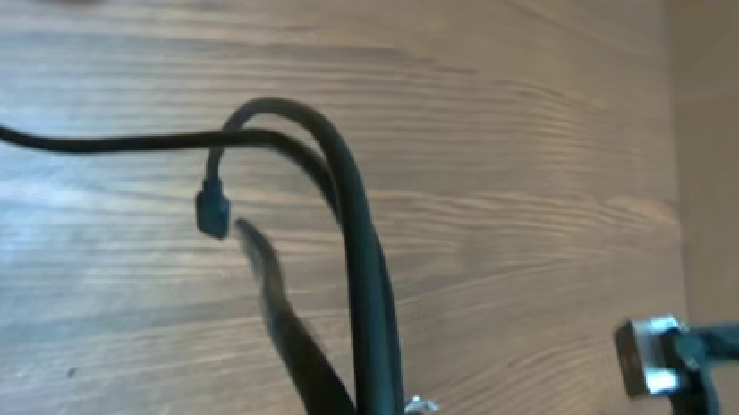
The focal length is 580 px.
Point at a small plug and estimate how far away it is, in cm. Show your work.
Location: (212, 204)
Edges: (212, 181), (212, 237)
Size in pixels = 237 - 181 = 56 px
Actual size ≈ 3.5 cm
Distance = focal length · actual size / size in pixels = 580 · 3.5 / 56 = 36.2 cm
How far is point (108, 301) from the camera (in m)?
0.32
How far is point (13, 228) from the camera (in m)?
0.29
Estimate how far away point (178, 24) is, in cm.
35.6
